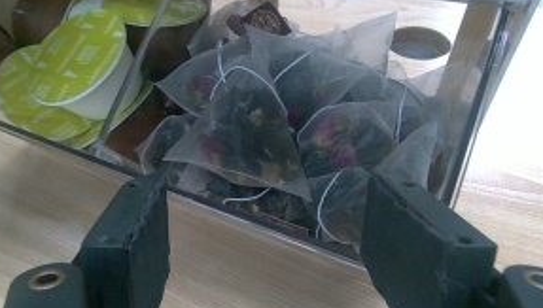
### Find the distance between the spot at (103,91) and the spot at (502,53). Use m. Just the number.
0.150

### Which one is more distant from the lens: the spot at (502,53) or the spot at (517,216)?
spot at (517,216)

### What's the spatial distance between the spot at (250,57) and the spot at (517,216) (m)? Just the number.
0.165

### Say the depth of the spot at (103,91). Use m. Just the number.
0.174

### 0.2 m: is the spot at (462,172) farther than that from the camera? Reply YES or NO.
NO

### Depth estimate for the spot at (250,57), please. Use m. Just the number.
0.195

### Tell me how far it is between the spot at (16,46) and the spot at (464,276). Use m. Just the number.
0.246

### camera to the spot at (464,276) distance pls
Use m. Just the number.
0.068

